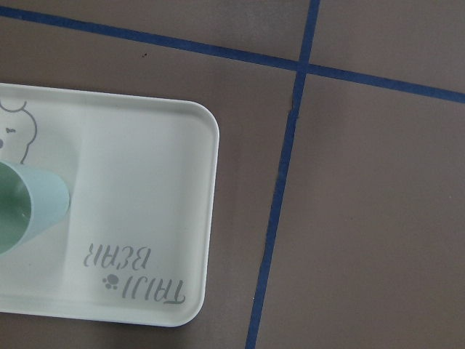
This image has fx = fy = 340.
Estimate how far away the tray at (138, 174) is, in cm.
34.2
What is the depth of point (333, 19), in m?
0.342
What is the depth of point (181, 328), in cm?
34.5
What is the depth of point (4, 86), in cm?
33.0
